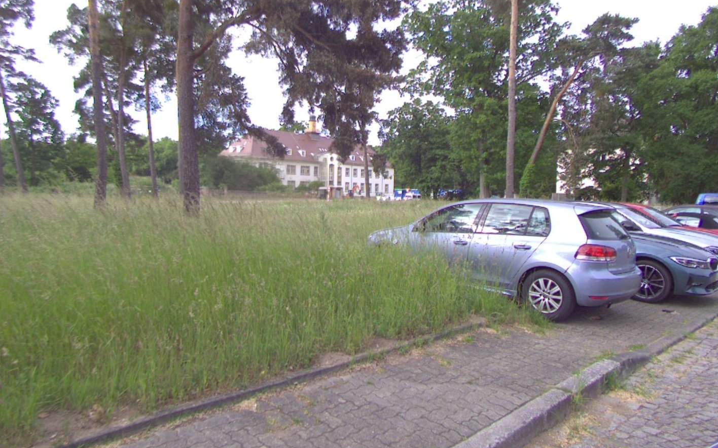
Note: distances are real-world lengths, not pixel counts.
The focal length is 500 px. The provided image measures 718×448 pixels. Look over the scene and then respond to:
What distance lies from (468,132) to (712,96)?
36.4 metres

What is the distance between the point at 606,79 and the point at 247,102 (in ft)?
152

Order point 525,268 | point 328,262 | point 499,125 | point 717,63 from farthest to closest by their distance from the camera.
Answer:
point 717,63, point 499,125, point 525,268, point 328,262

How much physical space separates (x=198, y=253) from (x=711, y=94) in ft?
270

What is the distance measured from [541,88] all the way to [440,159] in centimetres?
2151

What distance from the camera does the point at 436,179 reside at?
80976 mm

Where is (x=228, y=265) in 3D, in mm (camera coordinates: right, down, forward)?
(-1265, 381, 4812)

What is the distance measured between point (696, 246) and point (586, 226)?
290cm

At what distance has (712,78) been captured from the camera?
63053 millimetres

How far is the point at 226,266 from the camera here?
4.51 metres

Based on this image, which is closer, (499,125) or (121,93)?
(121,93)

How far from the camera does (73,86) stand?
1823 inches

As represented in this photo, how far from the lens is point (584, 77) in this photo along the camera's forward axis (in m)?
53.2

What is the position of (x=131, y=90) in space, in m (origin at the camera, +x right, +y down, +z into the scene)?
(-23.50, -13.29, 49.71)

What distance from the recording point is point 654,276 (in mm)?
8107

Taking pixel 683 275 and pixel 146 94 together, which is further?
pixel 146 94

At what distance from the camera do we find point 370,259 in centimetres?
566

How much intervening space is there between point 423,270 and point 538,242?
1.69 m

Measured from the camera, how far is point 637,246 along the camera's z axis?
685 centimetres

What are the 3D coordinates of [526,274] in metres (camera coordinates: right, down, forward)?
(2.18, 0.63, 6.82)

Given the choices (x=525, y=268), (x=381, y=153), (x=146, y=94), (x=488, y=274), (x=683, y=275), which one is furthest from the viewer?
(x=381, y=153)

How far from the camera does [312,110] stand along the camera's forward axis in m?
13.7

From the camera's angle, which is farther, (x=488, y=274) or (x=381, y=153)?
(x=381, y=153)
